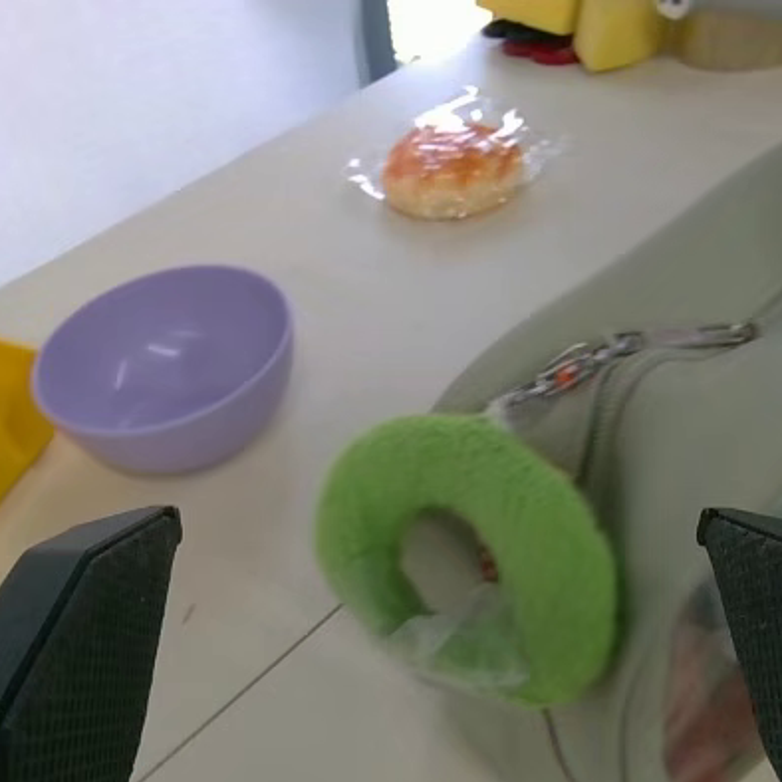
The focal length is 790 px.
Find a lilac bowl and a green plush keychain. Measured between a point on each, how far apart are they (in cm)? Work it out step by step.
Lilac bowl: pixel (165, 372), depth ≈ 43.1 cm
Green plush keychain: pixel (465, 467), depth ≈ 16.4 cm
Difference across the image ≈ 14.5 cm
Depth difference = 43.1 − 16.4 = 26.7 cm
Total distance = √(difference across the image² + depth difference²) = √(14.5² + 26.7²) = 30.4 cm
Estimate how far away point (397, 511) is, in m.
0.177
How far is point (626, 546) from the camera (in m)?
0.167
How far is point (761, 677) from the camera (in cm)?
9.0
